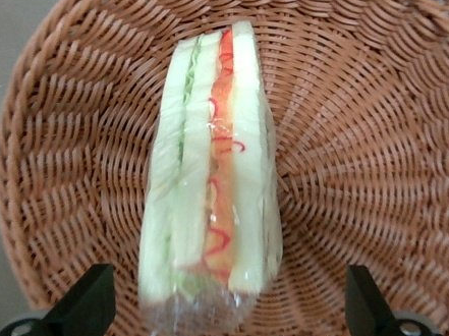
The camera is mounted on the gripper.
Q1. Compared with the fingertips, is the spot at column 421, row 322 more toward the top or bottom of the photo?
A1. Bottom.

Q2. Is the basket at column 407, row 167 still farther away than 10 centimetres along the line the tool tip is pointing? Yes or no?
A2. No.

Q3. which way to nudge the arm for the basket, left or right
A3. Right.

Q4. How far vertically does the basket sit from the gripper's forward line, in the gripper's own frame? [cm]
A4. Up: 2.4 centimetres.

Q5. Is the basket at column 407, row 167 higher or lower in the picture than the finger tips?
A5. Higher.

